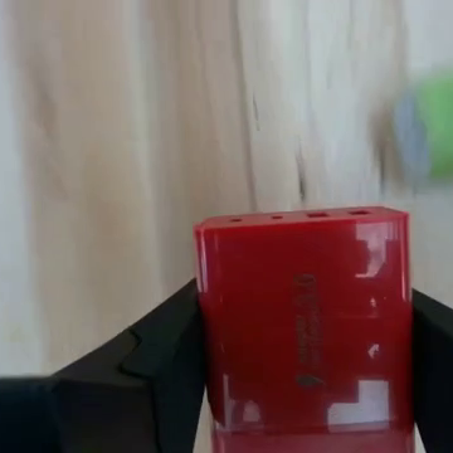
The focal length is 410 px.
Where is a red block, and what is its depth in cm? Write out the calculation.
Pixel: (300, 320)
Endpoints: (205, 336), (410, 328)
Span in pixels = sqrt((410 - 205)^2 + (336 - 328)^2) = 205 px
True span: about 4.1 cm
Depth = focal length * true span / span in pixels = 410 * 4.1 / 205 = 8.2 cm
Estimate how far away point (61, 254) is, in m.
0.13
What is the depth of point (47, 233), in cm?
13.4
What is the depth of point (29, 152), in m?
0.13
